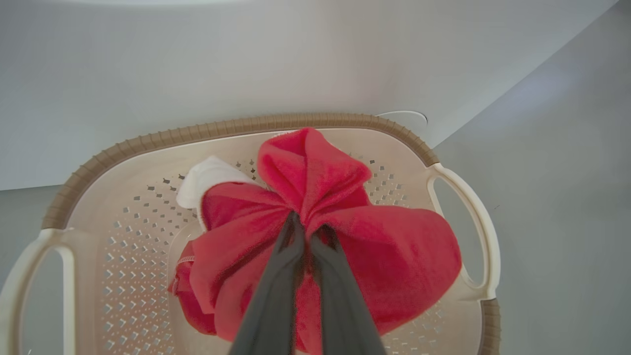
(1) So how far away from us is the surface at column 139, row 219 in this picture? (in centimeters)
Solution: It's roughly 20.5 cm from the lens.
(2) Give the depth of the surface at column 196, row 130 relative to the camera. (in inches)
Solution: The camera is 6.9 in from the surface at column 196, row 130.
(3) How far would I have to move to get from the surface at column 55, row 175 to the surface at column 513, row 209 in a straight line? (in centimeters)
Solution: Approximately 56.1 cm.
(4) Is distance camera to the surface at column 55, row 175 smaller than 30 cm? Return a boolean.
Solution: True
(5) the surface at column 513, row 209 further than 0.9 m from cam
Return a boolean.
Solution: False
